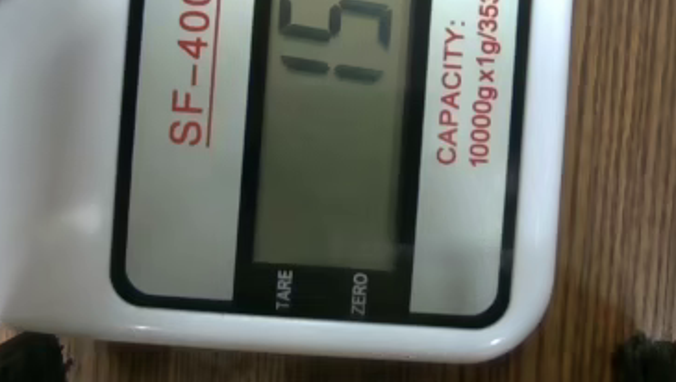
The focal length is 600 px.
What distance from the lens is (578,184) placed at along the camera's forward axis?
0.324 ft

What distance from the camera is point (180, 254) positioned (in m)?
0.085

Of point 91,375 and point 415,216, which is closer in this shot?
point 415,216

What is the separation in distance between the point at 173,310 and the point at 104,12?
0.043 metres

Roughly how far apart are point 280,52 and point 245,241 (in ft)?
0.088

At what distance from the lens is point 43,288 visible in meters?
0.086

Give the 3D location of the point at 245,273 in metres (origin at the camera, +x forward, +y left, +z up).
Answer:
(0.085, 0.013, -0.011)

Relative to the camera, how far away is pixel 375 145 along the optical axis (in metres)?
0.084

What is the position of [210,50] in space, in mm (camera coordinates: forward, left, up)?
(83, 18, 20)

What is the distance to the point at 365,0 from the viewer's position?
0.272ft

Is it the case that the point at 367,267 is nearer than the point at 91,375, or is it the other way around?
the point at 367,267

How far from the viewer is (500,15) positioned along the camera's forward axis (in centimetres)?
8.3

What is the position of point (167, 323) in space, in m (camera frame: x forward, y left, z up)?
(0.086, 0.024, -0.018)

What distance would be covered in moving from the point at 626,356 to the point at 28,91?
10.1cm

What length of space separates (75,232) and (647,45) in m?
0.093

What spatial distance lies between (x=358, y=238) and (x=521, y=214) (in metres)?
0.023

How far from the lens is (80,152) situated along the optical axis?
3.33 inches

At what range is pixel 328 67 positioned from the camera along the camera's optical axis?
3.28 inches

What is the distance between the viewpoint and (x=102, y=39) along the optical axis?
0.083m

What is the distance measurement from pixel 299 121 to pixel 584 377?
64mm
